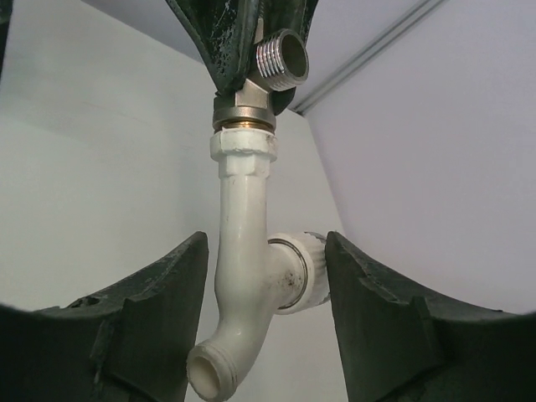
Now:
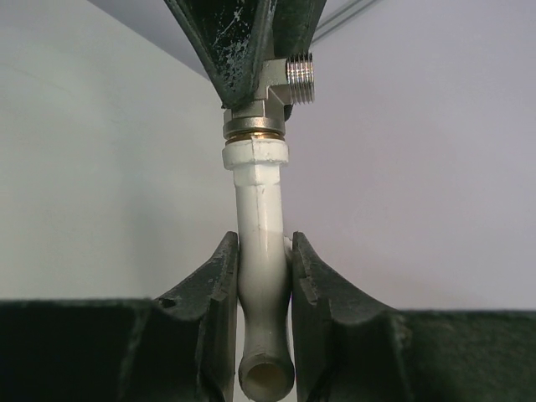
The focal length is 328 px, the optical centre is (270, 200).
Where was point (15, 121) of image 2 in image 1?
[108, 153]
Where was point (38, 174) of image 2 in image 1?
[125, 197]
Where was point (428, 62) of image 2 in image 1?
[510, 53]
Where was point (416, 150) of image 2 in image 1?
[501, 151]
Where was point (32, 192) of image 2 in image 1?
[119, 212]
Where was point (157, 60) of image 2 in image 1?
hidden
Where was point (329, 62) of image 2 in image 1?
[395, 69]
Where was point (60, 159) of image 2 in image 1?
[142, 183]
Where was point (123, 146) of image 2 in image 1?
[195, 169]
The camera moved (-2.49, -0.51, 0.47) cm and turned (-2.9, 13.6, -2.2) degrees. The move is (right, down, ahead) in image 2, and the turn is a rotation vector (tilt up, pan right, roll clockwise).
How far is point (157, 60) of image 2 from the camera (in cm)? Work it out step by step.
Same point in image 1: hidden, so can't triangulate
Estimated depth ≈ 67.8 cm
